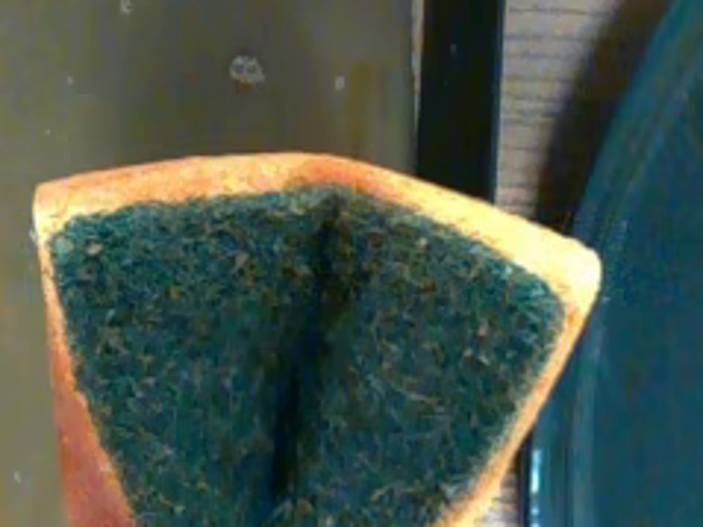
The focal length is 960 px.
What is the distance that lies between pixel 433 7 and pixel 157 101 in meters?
0.063

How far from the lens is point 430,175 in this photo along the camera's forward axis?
0.209m

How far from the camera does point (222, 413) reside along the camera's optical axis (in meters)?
0.083

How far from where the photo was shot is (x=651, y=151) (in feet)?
0.715

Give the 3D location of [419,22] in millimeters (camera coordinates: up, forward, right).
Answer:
(52, 210, 14)

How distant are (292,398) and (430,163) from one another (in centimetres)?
12.9

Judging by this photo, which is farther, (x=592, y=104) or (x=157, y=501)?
(x=592, y=104)

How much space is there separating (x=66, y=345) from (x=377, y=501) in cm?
3.1

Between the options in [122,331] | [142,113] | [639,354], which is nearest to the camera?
[122,331]

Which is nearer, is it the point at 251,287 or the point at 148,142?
the point at 251,287

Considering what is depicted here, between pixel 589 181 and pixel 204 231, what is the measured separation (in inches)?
5.60

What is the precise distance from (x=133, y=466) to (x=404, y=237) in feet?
0.101

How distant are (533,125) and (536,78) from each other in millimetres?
11

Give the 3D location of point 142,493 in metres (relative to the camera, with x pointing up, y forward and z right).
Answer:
(-0.020, 0.081, -0.018)

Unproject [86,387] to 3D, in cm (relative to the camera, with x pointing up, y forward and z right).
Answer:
(-1.1, 8.1, -2.3)

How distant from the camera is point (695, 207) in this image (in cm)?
22.4

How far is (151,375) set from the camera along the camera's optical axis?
0.081 m

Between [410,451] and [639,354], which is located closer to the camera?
[410,451]

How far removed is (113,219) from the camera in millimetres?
79

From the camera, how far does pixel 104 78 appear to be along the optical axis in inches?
7.94

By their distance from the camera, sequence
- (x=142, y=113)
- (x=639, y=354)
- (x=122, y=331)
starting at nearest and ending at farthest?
(x=122, y=331) < (x=142, y=113) < (x=639, y=354)

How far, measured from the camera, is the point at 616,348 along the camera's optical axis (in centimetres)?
22.2

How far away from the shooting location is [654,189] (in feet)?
0.726
